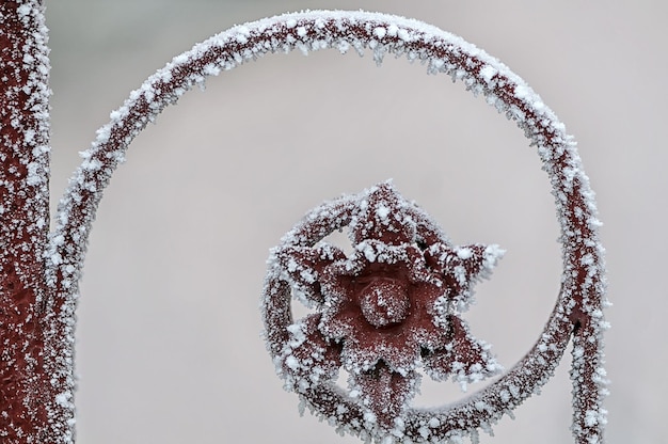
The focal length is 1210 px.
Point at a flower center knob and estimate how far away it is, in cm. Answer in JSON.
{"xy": [384, 302], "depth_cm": 41.8}
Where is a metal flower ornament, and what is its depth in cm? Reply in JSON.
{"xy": [376, 304], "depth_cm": 41.9}
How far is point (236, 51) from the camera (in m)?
0.419
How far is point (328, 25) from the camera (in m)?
0.417
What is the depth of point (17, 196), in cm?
43.4
